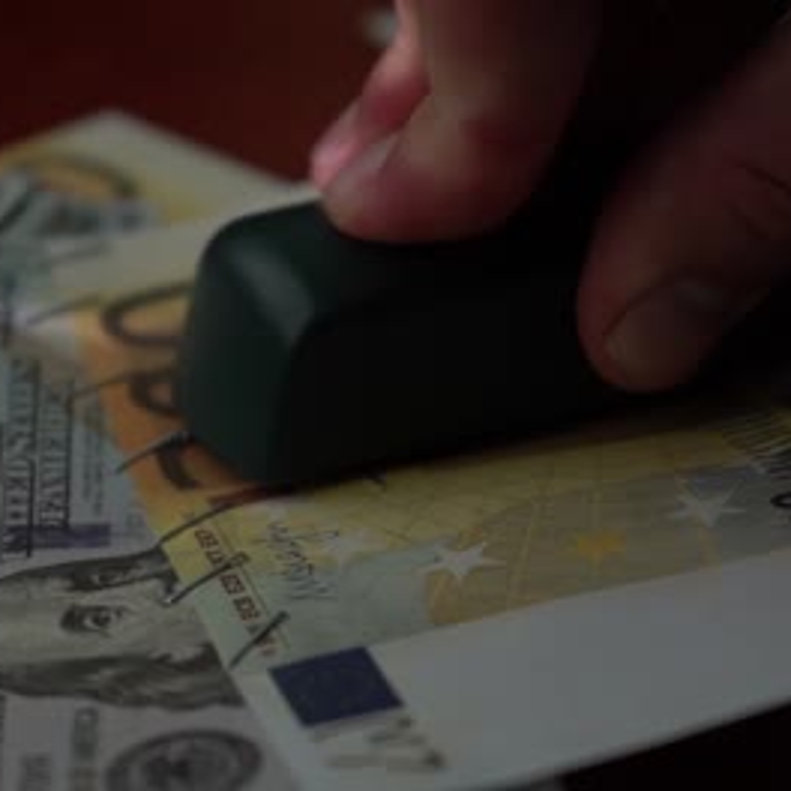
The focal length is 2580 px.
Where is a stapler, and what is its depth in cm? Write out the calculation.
Position in the image: (385, 337)
Opposite edges: (181, 379), (570, 301)
Size in the image = √((570 - 181)² + (379 - 301)²) = 397 px
Actual size ≈ 6.0 cm
Depth = focal length · actual size / size in the image = 2580 · 6.0 / 397 = 39.0 cm
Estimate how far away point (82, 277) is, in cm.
48.7
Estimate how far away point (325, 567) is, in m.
0.38
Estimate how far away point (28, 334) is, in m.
0.46
